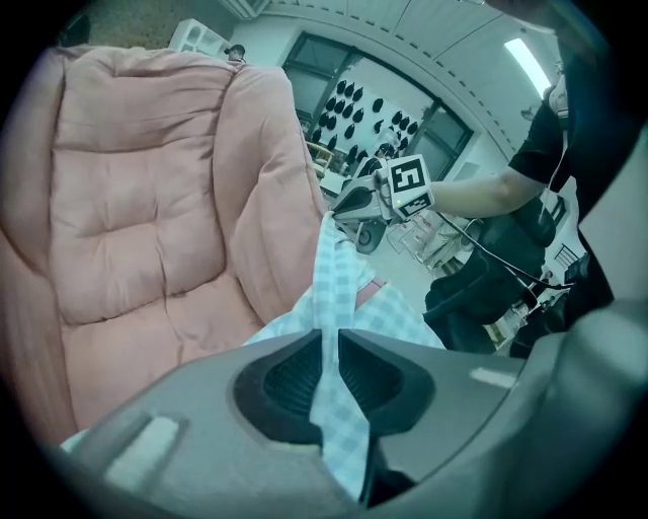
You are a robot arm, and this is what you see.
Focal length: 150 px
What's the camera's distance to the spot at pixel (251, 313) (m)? 0.230 m.
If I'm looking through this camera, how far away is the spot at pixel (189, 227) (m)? 0.226 m.
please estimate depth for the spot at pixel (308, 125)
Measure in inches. 86.5 in.
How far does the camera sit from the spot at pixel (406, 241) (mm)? 2288 mm.
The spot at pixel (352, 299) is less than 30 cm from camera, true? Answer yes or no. Yes.
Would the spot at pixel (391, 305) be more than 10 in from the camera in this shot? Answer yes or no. No.
